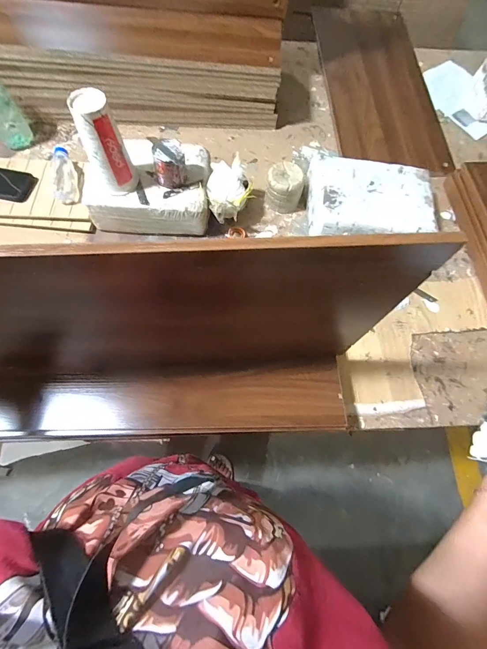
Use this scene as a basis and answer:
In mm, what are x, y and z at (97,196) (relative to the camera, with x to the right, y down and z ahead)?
(-321, -281, 667)

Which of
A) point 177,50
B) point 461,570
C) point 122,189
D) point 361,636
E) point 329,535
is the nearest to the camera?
point 361,636

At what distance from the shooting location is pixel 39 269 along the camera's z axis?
0.474m

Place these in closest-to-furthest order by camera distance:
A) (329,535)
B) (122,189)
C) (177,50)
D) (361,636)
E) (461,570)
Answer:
(361,636)
(461,570)
(122,189)
(177,50)
(329,535)

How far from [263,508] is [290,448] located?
1.261m

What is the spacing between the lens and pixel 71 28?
0.782 metres

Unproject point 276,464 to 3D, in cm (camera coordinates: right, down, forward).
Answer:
(15.1, 63.5, 137.7)

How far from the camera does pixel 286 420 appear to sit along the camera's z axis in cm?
51.7

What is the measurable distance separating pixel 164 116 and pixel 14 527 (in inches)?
37.72

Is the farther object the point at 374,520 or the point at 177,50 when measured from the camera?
the point at 374,520

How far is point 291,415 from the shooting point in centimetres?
51.8

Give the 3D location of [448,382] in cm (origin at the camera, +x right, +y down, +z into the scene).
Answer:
(43.0, 12.2, 63.7)

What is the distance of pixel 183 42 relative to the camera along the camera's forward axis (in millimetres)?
799

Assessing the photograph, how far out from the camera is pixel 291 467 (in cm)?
135.7

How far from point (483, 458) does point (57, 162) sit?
1.007 metres

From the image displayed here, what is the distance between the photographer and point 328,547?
1148 mm

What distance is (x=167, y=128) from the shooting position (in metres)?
0.867

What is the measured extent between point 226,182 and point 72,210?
14.73 inches

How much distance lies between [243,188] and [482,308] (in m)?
0.629

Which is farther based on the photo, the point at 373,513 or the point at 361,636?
the point at 373,513

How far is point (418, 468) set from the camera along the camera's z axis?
1.412 metres

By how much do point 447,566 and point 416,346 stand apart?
414mm
